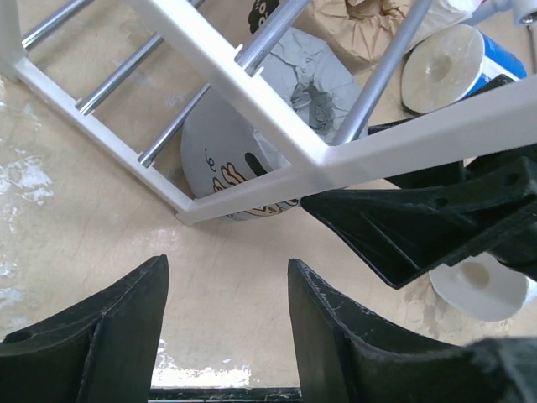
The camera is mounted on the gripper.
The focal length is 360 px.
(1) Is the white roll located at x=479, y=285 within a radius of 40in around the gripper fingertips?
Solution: Yes
